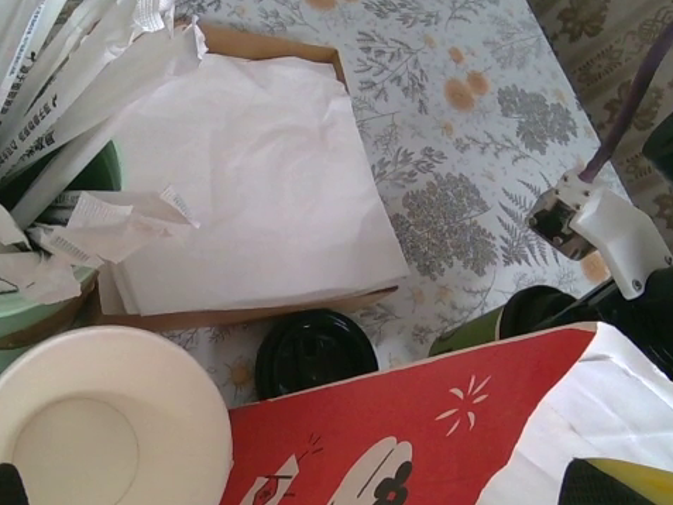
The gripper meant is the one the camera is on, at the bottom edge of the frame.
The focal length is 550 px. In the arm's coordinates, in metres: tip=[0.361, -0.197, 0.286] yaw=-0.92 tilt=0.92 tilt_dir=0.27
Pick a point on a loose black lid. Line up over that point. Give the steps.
Loose black lid: pixel (313, 351)
Where the gripper would land: (101, 499)
Offset right in the picture ≈ 0.133 m
Offset up in the picture ≈ 0.094 m
Picture right, in the arm's axes = (cos(yaw), sin(yaw)) = (cos(-0.92), sin(-0.92)) = (0.606, -0.796)
Picture up, in the arm's axes = (-sin(yaw), cos(yaw)) = (0.796, 0.606)
Move = offset right * picture right + offset up * picture up = 0.133 * (0.606, -0.796) + 0.094 * (0.796, 0.606) = (0.155, -0.049) m
New position = tip + move = (0.361, -0.197) + (0.155, -0.049) = (0.516, -0.246) m
Length of the move = sqrt(0.155^2 + (-0.049)^2) = 0.163 m
Lined up already (within 0.02 m)? 0.163 >= 0.02, so no
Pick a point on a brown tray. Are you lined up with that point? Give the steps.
Brown tray: pixel (274, 44)
Where the gripper would land: (101, 499)
Offset right in the picture ≈ 0.091 m
Offset up in the picture ≈ 0.326 m
Picture right, in the arm's axes = (cos(yaw), sin(yaw)) = (cos(-0.92), sin(-0.92)) = (0.606, -0.796)
Picture up, in the arm's axes = (-sin(yaw), cos(yaw)) = (0.796, 0.606)
Move = offset right * picture right + offset up * picture up = 0.091 * (0.606, -0.796) + 0.326 * (0.796, 0.606) = (0.315, 0.125) m
New position = tip + move = (0.361, -0.197) + (0.315, 0.125) = (0.676, -0.072) m
Length of the move = sqrt(0.315^2 + 0.125^2) = 0.339 m
Lined up (within 0.02 m)? 0.339 >= 0.02, so no
